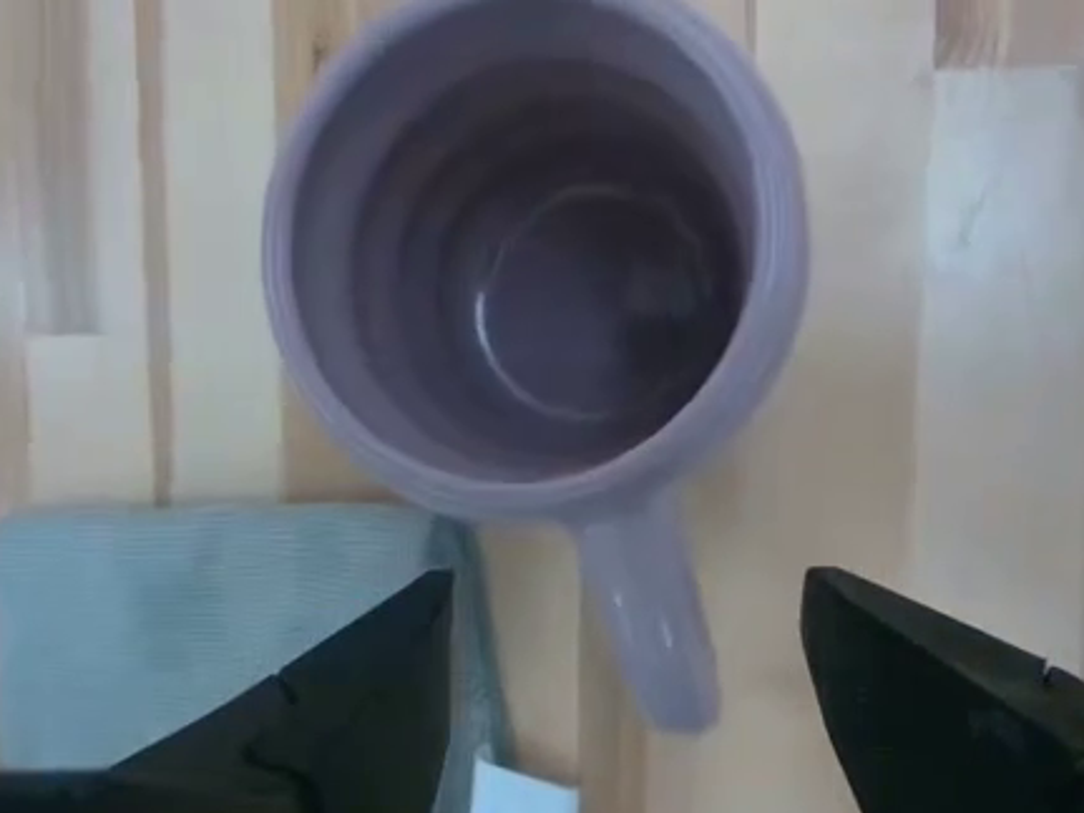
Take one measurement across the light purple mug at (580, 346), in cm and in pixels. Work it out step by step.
Real size ≈ 7.6 cm
Endpoints: (265, 281), (767, 385)
Apparent size = sqrt((767 - 265)^2 + (385 - 281)^2) = 513 px
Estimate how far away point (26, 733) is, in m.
0.251
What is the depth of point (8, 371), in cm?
25.3
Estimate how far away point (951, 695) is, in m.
0.072
